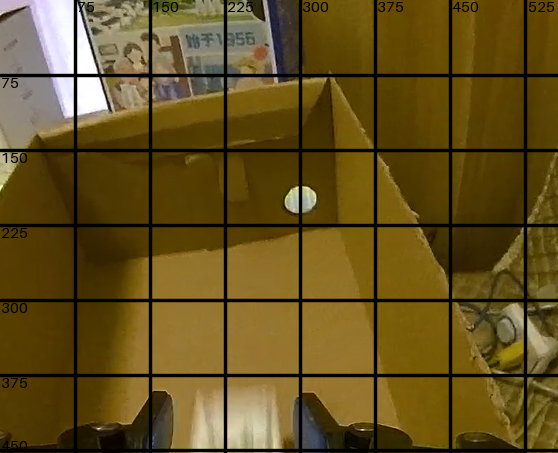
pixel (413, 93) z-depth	708 mm
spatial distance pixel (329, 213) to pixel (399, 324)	162 mm
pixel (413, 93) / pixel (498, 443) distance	682 mm
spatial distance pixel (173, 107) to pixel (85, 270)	152 mm
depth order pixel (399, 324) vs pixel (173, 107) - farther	pixel (173, 107)
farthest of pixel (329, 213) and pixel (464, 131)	pixel (464, 131)
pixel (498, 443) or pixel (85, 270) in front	pixel (498, 443)
